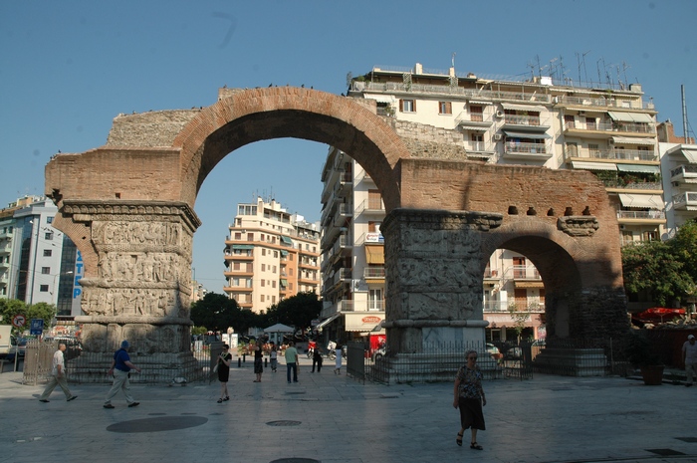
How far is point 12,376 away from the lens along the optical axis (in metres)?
18.6

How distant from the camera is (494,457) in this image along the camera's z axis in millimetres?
6750

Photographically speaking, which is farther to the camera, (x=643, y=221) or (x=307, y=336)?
(x=307, y=336)

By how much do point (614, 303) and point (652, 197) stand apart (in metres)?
27.9

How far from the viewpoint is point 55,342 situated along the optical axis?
15.9 m

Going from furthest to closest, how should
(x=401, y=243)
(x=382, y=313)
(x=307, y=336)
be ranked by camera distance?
(x=307, y=336)
(x=382, y=313)
(x=401, y=243)

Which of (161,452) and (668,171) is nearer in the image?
(161,452)

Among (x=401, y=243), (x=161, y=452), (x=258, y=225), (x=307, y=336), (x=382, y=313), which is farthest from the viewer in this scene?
(x=258, y=225)

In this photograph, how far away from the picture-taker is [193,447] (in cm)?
732

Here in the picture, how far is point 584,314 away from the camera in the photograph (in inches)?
691

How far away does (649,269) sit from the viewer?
1346 inches

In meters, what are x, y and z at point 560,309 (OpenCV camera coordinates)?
(7.04, 2.58, 19.00)

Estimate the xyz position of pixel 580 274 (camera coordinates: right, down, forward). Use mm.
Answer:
(7185, 1329, 17719)

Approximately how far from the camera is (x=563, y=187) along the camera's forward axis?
18.1m

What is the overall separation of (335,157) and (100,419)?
40076mm

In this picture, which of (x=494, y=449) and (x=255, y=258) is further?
(x=255, y=258)

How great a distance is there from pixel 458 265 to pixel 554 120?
30.8m

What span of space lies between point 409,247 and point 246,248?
201 ft

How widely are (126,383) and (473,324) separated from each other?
30.3 feet

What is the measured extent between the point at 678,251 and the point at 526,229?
2223 centimetres

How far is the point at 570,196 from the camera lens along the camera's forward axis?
711 inches

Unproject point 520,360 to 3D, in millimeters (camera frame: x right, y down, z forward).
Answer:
(5016, 3780, 16672)

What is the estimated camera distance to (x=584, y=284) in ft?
57.9
